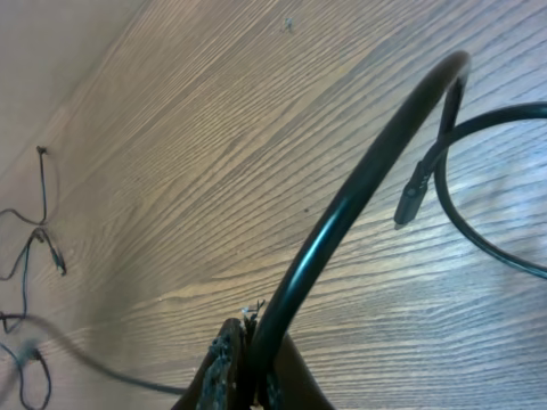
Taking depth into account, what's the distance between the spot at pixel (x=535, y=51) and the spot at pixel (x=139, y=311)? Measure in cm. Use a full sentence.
From the spot at pixel (x=535, y=51) to the spot at pixel (x=139, y=311) it is 44.9 centimeters.
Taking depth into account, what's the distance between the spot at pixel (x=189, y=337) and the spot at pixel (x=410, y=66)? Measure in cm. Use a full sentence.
From the spot at pixel (x=189, y=337) to the spot at pixel (x=410, y=66) it is 32.8 centimeters.
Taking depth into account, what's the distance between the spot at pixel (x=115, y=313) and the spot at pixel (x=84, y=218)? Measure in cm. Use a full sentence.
From the spot at pixel (x=115, y=313) to the spot at pixel (x=84, y=218) it is 15.8 centimeters.
